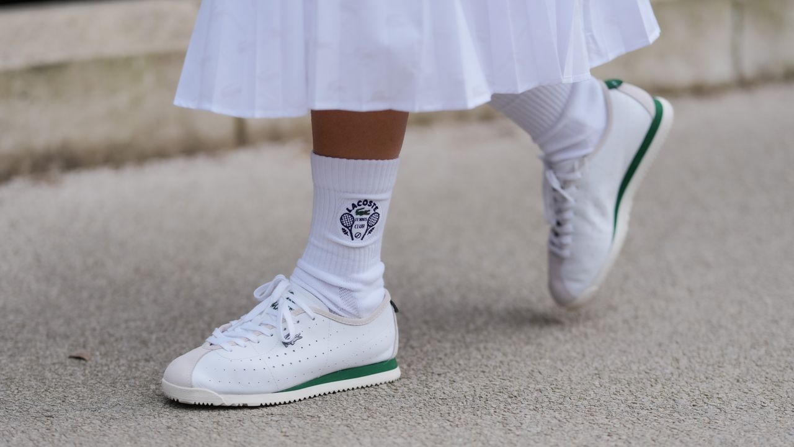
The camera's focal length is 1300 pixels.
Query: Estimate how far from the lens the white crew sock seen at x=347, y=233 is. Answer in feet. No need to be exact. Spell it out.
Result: Five feet
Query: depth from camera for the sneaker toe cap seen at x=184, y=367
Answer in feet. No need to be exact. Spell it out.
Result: Four feet
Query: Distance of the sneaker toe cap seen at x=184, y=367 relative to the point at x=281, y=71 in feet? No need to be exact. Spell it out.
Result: One foot
